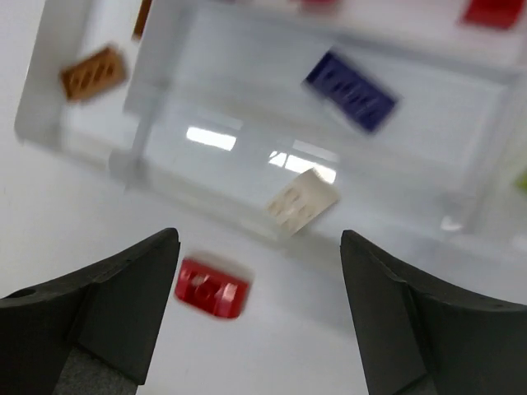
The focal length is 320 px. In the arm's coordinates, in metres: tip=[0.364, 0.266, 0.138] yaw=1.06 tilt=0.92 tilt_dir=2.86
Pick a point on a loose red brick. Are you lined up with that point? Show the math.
Loose red brick: pixel (211, 290)
Spot straight below the gripper: (301, 222)
Error right in the picture ≈ -0.077 m
Error up in the picture ≈ -0.058 m
Picture right, in the arm's axes = (cos(yaw), sin(yaw)) = (cos(1.06), sin(1.06)) = (0.489, 0.872)
Picture up, in the arm's axes = (-sin(yaw), cos(yaw)) = (-0.872, 0.489)
Move = error right · picture right + error up · picture up = -0.077 · (0.489, 0.872) + (-0.058) · (-0.872, 0.489) = (0.013, -0.096) m
Target = tip + move = (0.364, 0.266) + (0.013, -0.096) = (0.377, 0.170) m
Length of the move = √(0.013² + (-0.096)²) = 0.097 m
Lined up (within 0.02 m)? 0.097 ≥ 0.02, so no
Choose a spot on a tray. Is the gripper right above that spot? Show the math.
Tray: pixel (33, 123)
Spot straight below the gripper: (301, 222)
Error right in the picture ≈ -0.257 m
Error up in the picture ≈ 0.089 m
Picture right, in the arm's axes = (cos(yaw), sin(yaw)) = (cos(1.06), sin(1.06)) = (0.489, 0.872)
Picture up, in the arm's axes = (-sin(yaw), cos(yaw)) = (-0.872, 0.489)
Move = error right · picture right + error up · picture up = -0.257 · (0.489, 0.872) + 0.089 · (-0.872, 0.489) = (-0.203, -0.181) m
Target = tip + move = (0.364, 0.266) + (-0.203, -0.181) = (0.161, 0.085) m
Length of the move = √((-0.203)² + (-0.181)²) = 0.272 m
Lined up (within 0.02 m)? 0.272 ≥ 0.02, so no
